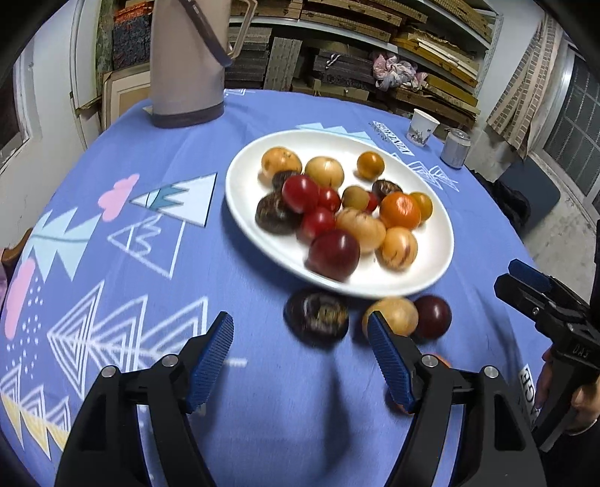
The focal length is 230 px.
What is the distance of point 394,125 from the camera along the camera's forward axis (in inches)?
21.18

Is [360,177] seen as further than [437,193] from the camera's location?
No

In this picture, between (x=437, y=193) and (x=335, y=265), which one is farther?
(x=437, y=193)

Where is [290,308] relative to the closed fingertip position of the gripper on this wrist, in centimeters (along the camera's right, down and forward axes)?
(-0.7, 0.3, 2.9)

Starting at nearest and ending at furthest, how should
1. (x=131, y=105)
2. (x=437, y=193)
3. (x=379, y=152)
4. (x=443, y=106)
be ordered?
(x=379, y=152) → (x=437, y=193) → (x=131, y=105) → (x=443, y=106)

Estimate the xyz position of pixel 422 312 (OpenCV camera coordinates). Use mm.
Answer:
(97, 46, 161)

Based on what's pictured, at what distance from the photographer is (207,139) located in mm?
314

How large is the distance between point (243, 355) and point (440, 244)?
22.3 centimetres

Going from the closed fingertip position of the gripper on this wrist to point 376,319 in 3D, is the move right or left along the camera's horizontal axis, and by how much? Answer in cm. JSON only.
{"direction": "right", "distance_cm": 3.9}

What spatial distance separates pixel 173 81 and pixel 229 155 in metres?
0.202

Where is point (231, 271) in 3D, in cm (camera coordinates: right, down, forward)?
(-5.7, 1.3, 18.5)

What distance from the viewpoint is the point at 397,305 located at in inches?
5.73

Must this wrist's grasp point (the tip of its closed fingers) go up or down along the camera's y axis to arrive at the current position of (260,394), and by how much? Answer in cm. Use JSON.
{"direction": "down", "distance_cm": 5.8}

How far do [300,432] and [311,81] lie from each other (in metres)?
1.543

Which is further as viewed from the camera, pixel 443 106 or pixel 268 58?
pixel 443 106

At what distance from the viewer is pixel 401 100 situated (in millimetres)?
1082

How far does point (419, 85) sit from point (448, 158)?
1039mm

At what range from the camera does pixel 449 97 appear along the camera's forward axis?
100.3 centimetres

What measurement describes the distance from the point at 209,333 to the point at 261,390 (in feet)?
0.228

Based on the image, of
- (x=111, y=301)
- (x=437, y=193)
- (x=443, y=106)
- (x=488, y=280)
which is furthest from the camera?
(x=443, y=106)

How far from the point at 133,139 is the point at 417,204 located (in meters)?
0.462

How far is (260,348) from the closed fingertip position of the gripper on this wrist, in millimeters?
47

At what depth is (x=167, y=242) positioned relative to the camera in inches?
7.44

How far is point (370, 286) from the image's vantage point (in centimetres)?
18.9

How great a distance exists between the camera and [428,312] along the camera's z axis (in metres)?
0.159

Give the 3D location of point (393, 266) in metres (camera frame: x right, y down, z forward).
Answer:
(0.084, 0.010, 0.199)

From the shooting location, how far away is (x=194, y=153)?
0.933ft
